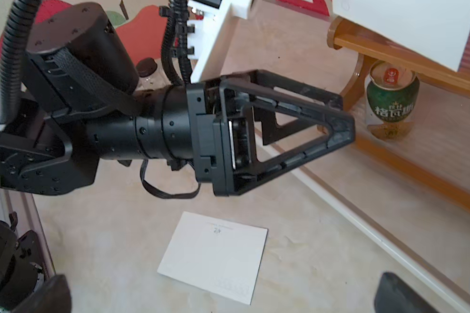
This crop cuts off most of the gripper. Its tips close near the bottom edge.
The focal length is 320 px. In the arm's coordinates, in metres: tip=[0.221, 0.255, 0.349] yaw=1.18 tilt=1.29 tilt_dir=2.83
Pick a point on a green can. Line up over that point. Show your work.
Green can: pixel (393, 105)
Going straight down, the gripper lands: below the image
Offset right in the image: about 0.166 m
Offset up in the image: about 0.276 m
Image right, in the arm's axes = (cos(yaw), sin(yaw)) = (cos(1.18), sin(1.18)) = (0.381, 0.925)
Image up, in the arm's axes = (-sin(yaw), cos(yaw)) = (-0.925, 0.381)
Move = offset right * image right + offset up * image up = 0.166 * (0.381, 0.925) + 0.276 * (-0.925, 0.381) = (-0.192, 0.259) m
Target = tip + move = (0.221, 0.255) + (-0.192, 0.259) = (0.029, 0.514) m
Distance to move = sqrt((-0.192)^2 + 0.259^2) = 0.322 m
Already lined up (within 0.02 m)? 0.322 >= 0.02, so no
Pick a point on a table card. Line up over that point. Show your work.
Table card: pixel (213, 255)
Going straight down, the gripper lands: below the image
Offset right in the image: about -0.106 m
Offset up in the image: about 0.168 m
Image right, in the arm's axes = (cos(yaw), sin(yaw)) = (cos(1.18), sin(1.18)) = (0.381, 0.925)
Image up, in the arm's axes = (-sin(yaw), cos(yaw)) = (-0.925, 0.381)
Move = offset right * image right + offset up * image up = -0.106 * (0.381, 0.925) + 0.168 * (-0.925, 0.381) = (-0.196, -0.034) m
Target = tip + move = (0.221, 0.255) + (-0.196, -0.034) = (0.025, 0.221) m
Distance to move = sqrt((-0.196)^2 + (-0.034)^2) = 0.199 m
Already lined up (within 0.02 m)? 0.199 >= 0.02, so no
